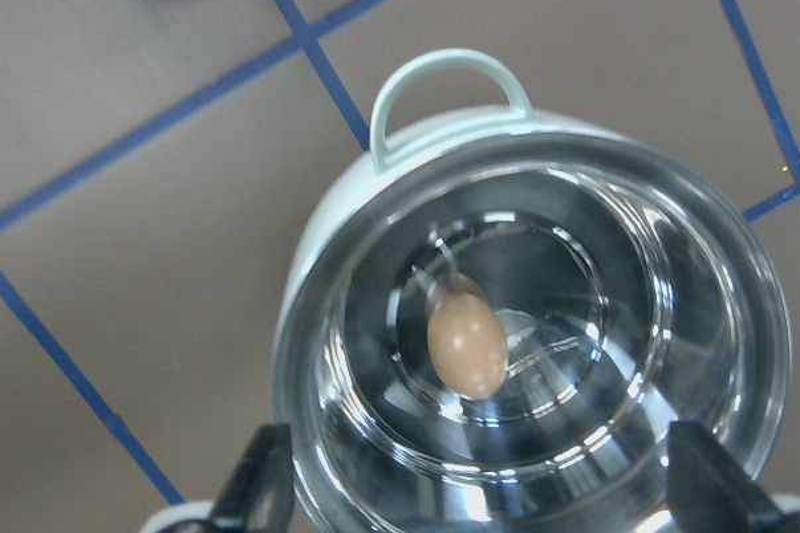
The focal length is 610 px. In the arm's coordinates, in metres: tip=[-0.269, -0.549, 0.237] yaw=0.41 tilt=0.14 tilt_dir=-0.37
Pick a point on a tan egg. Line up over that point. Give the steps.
Tan egg: pixel (467, 341)
Where the gripper would land: (414, 248)
Error right in the picture ≈ 0.024 m
Error up in the picture ≈ -0.043 m
Picture right, in the arm's axes = (cos(yaw), sin(yaw)) = (cos(0.41), sin(0.41)) = (0.917, 0.399)
Picture up, in the arm's axes = (-sin(yaw), cos(yaw)) = (-0.399, 0.917)
Move = error right × picture right + error up × picture up = 0.024 × (0.917, 0.399) + (-0.043) × (-0.399, 0.917) = (0.039, -0.030) m
Target = tip + move = (-0.269, -0.549) + (0.039, -0.030) = (-0.230, -0.579) m
Length of the move = √(0.039² + (-0.030)²) = 0.049 m
Lined up before moving (within 0.02 m)? 0.049 ≥ 0.02, so no
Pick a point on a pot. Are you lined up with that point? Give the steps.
Pot: pixel (632, 288)
Where the gripper would land: (414, 248)
Error right in the picture ≈ 0.125 m
Error up in the picture ≈ -0.026 m
Picture right, in the arm's axes = (cos(yaw), sin(yaw)) = (cos(0.41), sin(0.41)) = (0.917, 0.399)
Picture up, in the arm's axes = (-sin(yaw), cos(yaw)) = (-0.399, 0.917)
Move = error right × picture right + error up × picture up = 0.125 × (0.917, 0.399) + (-0.026) × (-0.399, 0.917) = (0.125, 0.026) m
Target = tip + move = (-0.269, -0.549) + (0.125, 0.026) = (-0.144, -0.523) m
Length of the move = √(0.125² + 0.026²) = 0.128 m
Lined up (within 0.02 m)? 0.128 ≥ 0.02, so no
